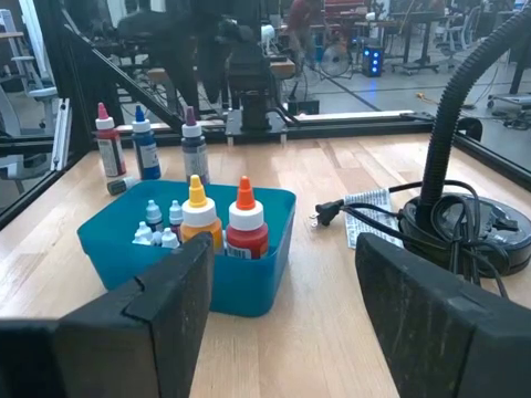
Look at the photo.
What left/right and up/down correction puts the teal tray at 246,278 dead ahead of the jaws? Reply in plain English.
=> You'd go 1.6 cm left and 9.8 cm down.
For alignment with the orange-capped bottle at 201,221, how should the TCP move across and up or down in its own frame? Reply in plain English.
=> Shift 5.0 cm left and 5.9 cm down.
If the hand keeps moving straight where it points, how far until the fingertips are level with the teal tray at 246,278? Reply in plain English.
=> It's 14.3 cm.
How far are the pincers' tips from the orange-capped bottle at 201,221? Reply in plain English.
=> Around 17.9 cm to the orange-capped bottle at 201,221.
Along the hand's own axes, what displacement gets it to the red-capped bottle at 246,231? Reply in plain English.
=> Shift 1.6 cm left, 6.2 cm down and 15.0 cm forward.
